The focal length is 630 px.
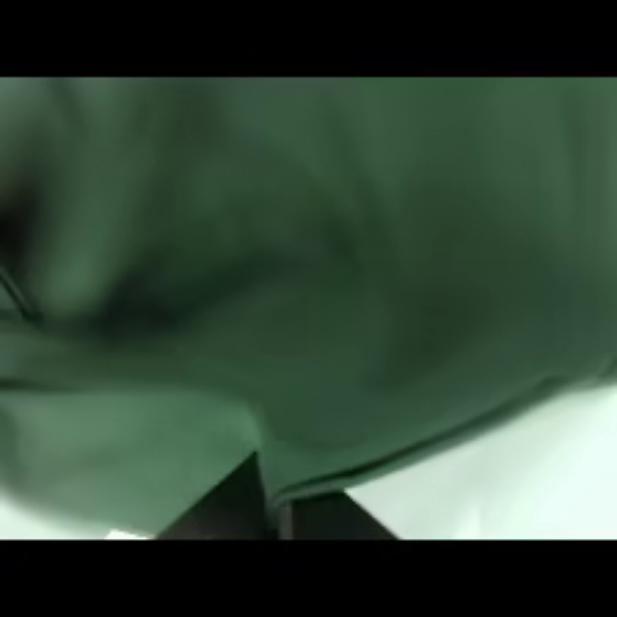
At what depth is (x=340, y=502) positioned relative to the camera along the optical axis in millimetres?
150
